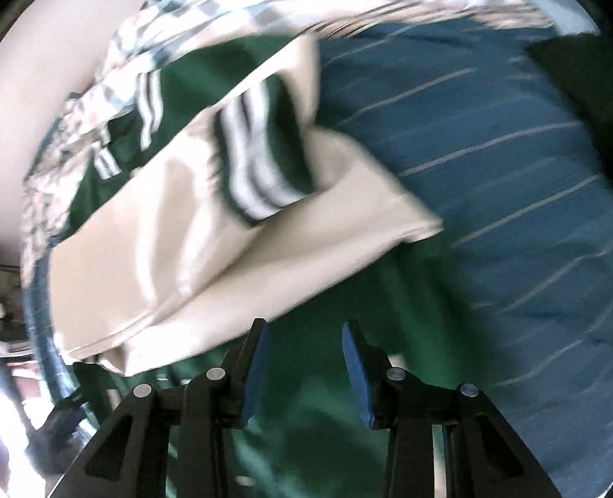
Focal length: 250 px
(1) Depth of the surface at (390,228) from the viewer?
a: 11.7 centimetres
b: 6.3 centimetres
c: 21.9 centimetres
Solution: a: 11.7 centimetres
(2) Depth of the surface at (398,185) from the viewer?
a: 6.6 centimetres
b: 9.5 centimetres
c: 13.5 centimetres
d: 4.6 centimetres
Solution: c: 13.5 centimetres
(3) Depth of the surface at (509,321) from the viewer?
a: 21.2 centimetres
b: 11.3 centimetres
Solution: b: 11.3 centimetres
(4) Depth of the surface at (388,339) from the viewer?
a: 1.8 centimetres
b: 6.5 centimetres
c: 3.4 centimetres
d: 12.4 centimetres
Solution: d: 12.4 centimetres
(5) Depth of the surface at (378,260) from the viewer?
a: 13.0 centimetres
b: 6.0 centimetres
Solution: a: 13.0 centimetres
